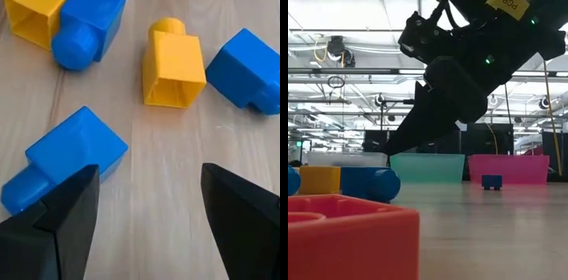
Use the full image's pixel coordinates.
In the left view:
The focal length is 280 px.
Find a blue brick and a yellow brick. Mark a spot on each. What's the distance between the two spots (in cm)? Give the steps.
Blue brick: pixel (71, 156), depth ≈ 12.8 cm
Yellow brick: pixel (173, 66), depth ≈ 16.5 cm
Offset in the image plane ≈ 7.3 cm
Depth offset = 16.5 − 12.8 = 3.7 cm
Distance = √(offset in the image plane² + depth offset²) = √(7.3² + 3.7²) = 8.2 cm
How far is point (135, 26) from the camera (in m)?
0.219
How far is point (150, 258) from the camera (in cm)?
14.3
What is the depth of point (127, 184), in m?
0.159
